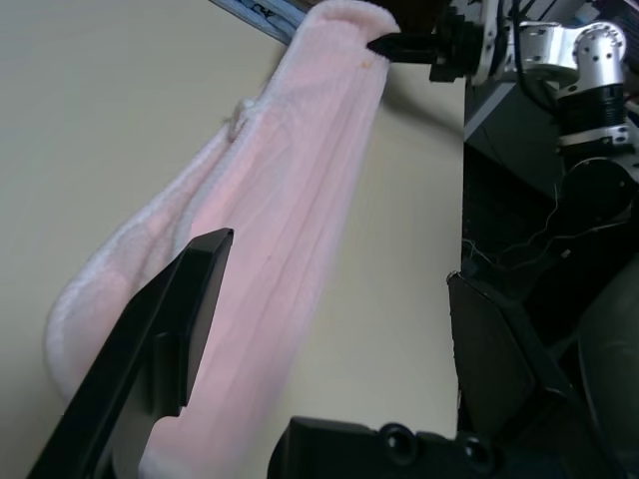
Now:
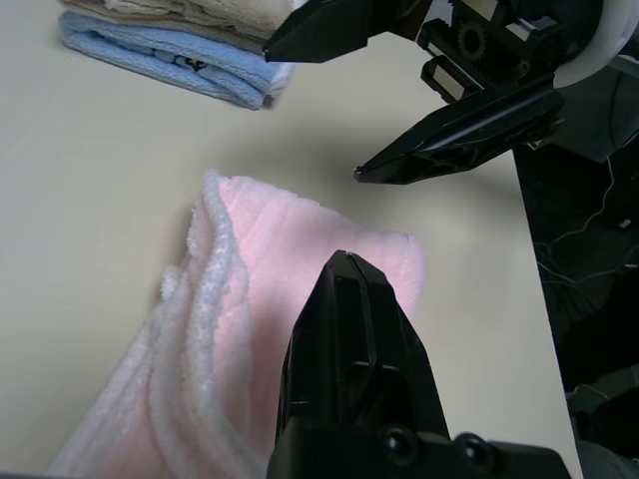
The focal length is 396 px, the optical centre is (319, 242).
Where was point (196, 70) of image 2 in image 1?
[266, 16]
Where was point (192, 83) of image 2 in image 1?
[261, 24]
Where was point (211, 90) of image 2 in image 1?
[273, 32]
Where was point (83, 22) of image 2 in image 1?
out of view
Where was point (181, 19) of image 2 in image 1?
out of view
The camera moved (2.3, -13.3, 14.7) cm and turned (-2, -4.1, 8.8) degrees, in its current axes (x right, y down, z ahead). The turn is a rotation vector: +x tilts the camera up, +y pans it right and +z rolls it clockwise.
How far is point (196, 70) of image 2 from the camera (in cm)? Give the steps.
Same point in image 1: (266, 16)
Lens distortion: small
With the camera's turn undone = (266, 16) rotated by (2, 4.1, -8.8) degrees = (258, 9)
Shift in x = 258 − 196 = 62 px
Pixels from centre = 258 − 319 = -61 px
Depth = (focal length × move right − pixels from centre × move ahead) / shift = (396 × 2.3 − (-61) × 14.7) / 62 = (910.8 − (-896.7)) / 62 = 1807.5 / 62 = 29.2 cm
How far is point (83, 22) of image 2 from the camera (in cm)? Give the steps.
Same point in image 1: out of view, so can't triangulate
Depth by eye ≈ 27.2 cm
